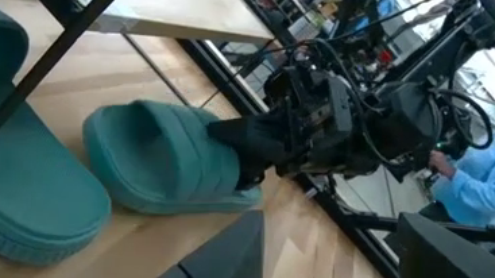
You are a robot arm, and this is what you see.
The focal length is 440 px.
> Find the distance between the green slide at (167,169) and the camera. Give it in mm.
~334 mm
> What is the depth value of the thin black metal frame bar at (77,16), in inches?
~6.8 in
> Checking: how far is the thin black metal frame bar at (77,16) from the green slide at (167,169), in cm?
~17.4 cm
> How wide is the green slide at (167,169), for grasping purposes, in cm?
~8.7 cm
